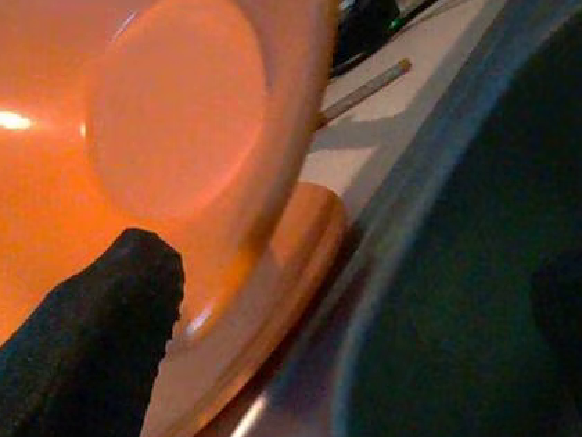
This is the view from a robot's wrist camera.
Question: Tell me whether the spot at pixel [129, 373] is closer to the camera than the spot at pixel [0, 224].
Answer: yep

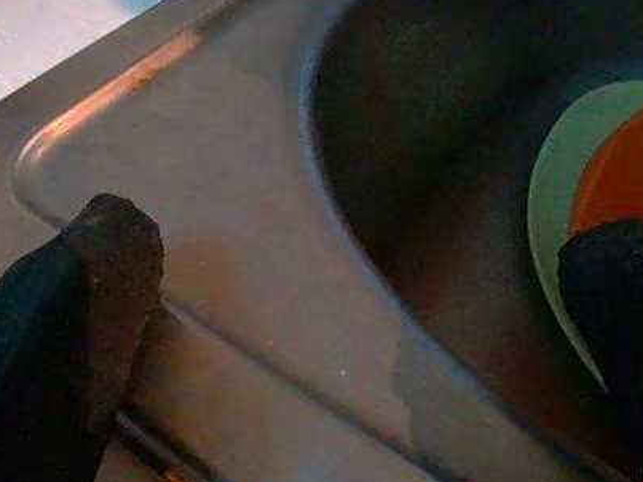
Question: Tell me whether the spot at pixel [284, 179] is closer to the camera than the spot at pixel [208, 366].
Answer: nope

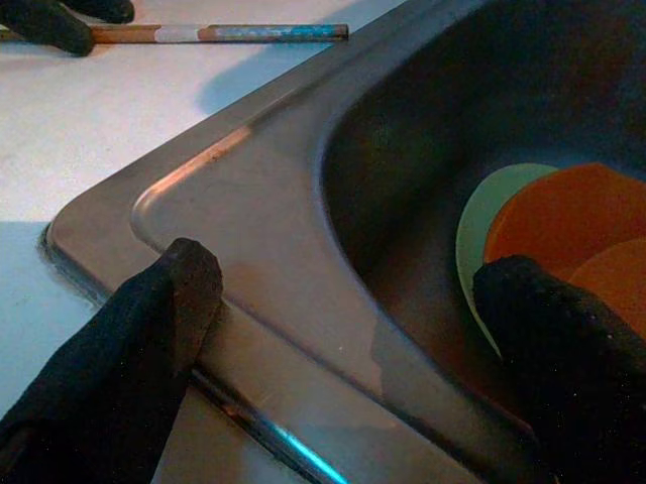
Question: Tell me whether the spot at pixel [177, 467] is closer to the camera than the spot at pixel [79, 161].
Answer: yep

